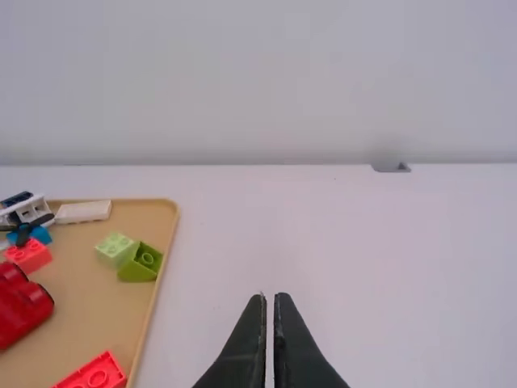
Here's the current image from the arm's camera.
claw tip to the lime-green blocks seen at (x=139, y=262) distance: 27.2 centimeters
